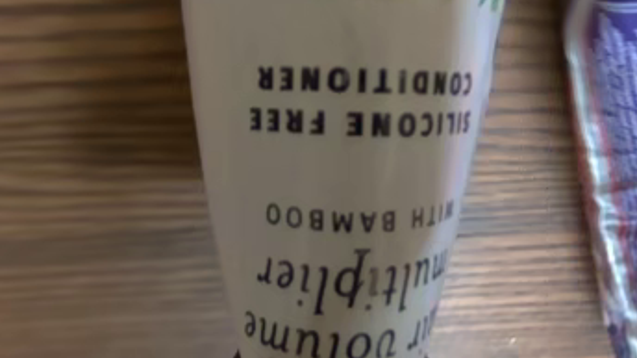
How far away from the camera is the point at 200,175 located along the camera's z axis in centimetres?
15.3

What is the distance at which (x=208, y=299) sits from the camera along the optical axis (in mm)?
171

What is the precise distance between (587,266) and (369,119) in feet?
0.425

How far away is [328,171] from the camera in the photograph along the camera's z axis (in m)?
0.061

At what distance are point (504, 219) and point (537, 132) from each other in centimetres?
2.5

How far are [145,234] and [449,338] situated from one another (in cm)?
9.2

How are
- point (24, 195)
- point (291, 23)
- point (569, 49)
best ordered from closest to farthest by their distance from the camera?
1. point (291, 23)
2. point (569, 49)
3. point (24, 195)

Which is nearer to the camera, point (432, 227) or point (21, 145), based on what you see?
point (432, 227)

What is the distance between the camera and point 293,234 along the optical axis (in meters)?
0.063

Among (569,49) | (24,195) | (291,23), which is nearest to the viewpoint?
(291,23)

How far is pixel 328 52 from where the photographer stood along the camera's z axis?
60 mm

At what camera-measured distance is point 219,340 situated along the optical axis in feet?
0.582

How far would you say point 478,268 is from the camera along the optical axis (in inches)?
6.55

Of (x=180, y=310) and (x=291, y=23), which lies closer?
(x=291, y=23)

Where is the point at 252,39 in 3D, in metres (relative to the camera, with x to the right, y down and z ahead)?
(-0.007, -0.015, 0.063)

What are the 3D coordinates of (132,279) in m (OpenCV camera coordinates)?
(-0.052, 0.028, 0.167)

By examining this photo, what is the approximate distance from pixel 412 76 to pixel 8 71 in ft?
0.381

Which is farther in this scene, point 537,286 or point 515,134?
point 537,286

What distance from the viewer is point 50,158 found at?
0.494 feet

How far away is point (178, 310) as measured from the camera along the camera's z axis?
172mm

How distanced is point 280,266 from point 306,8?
2.7cm

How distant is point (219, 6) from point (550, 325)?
0.149m

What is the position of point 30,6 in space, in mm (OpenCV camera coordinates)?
(-65, -39, 134)
